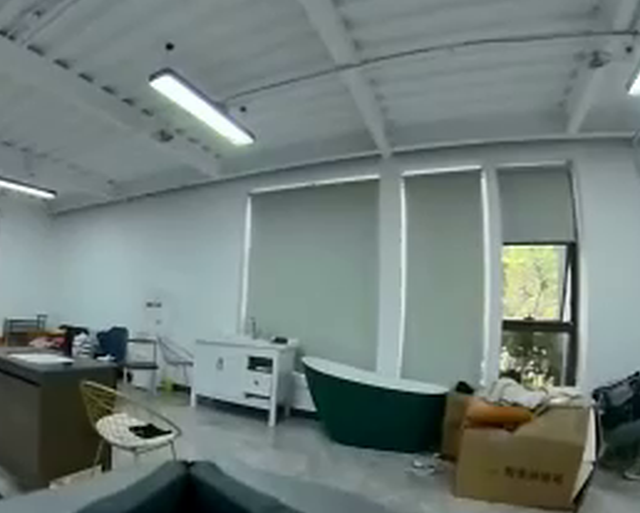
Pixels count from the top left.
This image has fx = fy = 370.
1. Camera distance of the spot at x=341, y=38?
About 224.7 cm.
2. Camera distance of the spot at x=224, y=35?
About 224.9 cm.
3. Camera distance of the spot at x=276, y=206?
About 428.8 cm.
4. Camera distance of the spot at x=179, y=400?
About 375.3 cm.
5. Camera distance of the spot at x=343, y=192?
About 408.6 cm.
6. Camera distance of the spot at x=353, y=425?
About 297.8 cm.
